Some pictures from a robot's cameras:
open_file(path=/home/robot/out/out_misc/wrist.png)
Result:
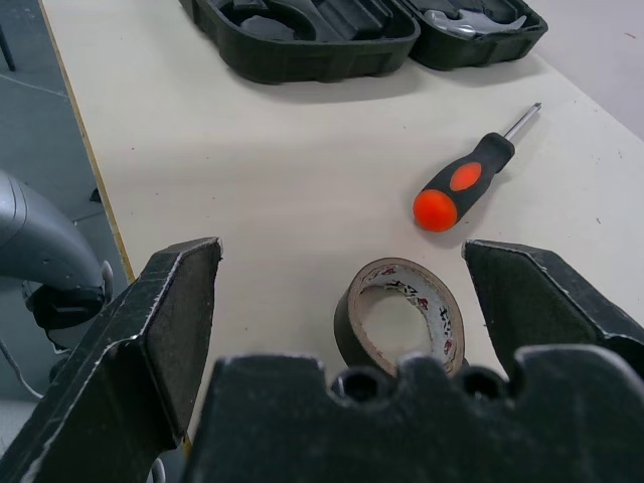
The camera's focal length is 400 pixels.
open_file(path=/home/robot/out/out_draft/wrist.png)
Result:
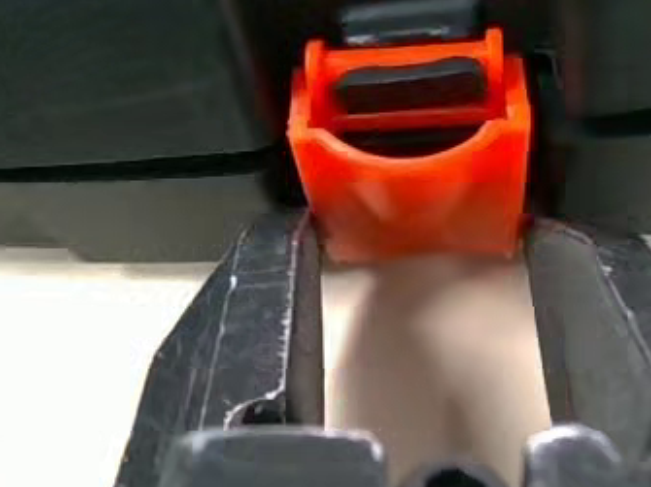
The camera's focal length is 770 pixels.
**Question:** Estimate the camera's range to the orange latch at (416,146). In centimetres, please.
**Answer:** 9.1cm

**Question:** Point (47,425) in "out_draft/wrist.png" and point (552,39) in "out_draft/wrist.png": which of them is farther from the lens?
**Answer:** point (47,425) in "out_draft/wrist.png"

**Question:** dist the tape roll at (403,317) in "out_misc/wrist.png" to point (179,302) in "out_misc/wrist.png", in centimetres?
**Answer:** 10.4cm

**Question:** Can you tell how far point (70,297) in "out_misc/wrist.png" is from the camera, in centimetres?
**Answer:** 49.9cm

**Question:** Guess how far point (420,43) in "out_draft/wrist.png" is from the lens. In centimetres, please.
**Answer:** 8.5cm

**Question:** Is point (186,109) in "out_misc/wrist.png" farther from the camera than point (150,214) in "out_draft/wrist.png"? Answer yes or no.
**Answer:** yes

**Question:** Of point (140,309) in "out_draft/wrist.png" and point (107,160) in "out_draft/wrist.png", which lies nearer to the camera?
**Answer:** point (107,160) in "out_draft/wrist.png"

